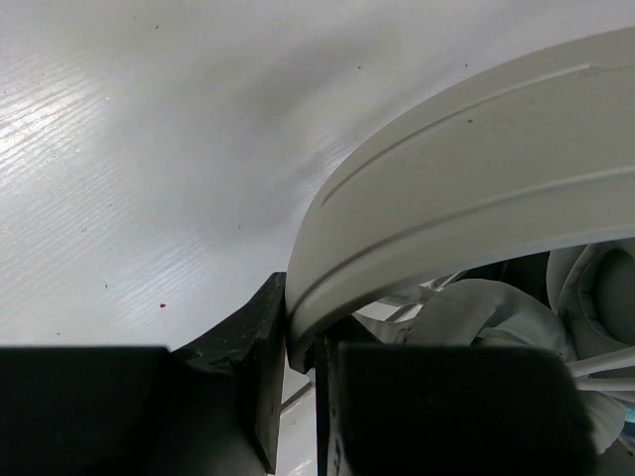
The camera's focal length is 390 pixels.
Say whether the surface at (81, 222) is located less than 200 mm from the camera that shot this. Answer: no
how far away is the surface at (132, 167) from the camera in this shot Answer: 263 mm
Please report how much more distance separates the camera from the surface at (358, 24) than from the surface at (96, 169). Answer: 45 mm
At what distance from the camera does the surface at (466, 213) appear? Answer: 70 mm
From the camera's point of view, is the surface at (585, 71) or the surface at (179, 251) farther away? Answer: the surface at (179, 251)
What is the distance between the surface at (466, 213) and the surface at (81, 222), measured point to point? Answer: 267 mm
